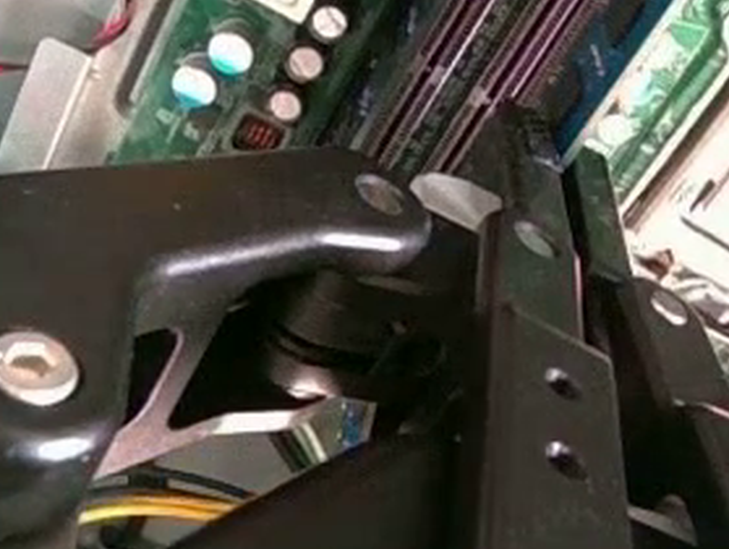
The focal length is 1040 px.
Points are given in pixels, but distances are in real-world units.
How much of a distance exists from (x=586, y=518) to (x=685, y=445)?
0.077 ft

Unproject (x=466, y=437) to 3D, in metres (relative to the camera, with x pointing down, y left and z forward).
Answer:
(0.014, -0.009, 0.089)

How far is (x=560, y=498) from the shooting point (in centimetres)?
8.1

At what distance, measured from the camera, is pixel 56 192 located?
94 mm

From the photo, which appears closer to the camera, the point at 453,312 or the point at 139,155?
the point at 453,312

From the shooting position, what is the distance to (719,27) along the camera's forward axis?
0.593 feet

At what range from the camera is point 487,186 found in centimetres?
14.8

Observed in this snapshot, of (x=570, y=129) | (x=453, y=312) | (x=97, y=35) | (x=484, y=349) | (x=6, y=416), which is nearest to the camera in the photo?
(x=6, y=416)

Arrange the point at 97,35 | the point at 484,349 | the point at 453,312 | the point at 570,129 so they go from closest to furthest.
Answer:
the point at 484,349 < the point at 453,312 < the point at 570,129 < the point at 97,35

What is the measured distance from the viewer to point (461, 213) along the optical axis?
0.135 m

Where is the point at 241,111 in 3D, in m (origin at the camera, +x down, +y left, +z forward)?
(-0.030, 0.022, 0.192)

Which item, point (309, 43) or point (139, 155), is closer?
point (309, 43)

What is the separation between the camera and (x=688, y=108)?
189 millimetres

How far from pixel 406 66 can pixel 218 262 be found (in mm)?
91

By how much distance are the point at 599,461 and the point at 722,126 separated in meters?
0.118

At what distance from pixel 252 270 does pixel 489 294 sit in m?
0.026

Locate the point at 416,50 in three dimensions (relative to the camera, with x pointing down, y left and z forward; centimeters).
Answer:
(-3.8, -0.9, 17.7)

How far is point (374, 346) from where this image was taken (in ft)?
0.384

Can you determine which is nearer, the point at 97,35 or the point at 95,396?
the point at 95,396

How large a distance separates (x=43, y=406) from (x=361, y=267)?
0.148 feet

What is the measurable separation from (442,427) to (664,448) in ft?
0.079

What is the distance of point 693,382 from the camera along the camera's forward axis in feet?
0.366

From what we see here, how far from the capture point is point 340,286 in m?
0.112
